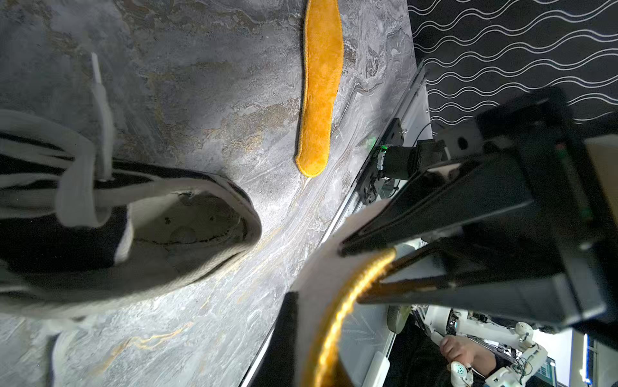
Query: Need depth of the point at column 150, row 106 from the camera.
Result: 172 mm
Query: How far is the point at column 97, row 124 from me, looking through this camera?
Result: 152 mm
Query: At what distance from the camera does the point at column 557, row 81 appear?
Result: 416 mm
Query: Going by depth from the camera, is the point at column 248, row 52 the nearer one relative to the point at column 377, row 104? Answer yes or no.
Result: yes
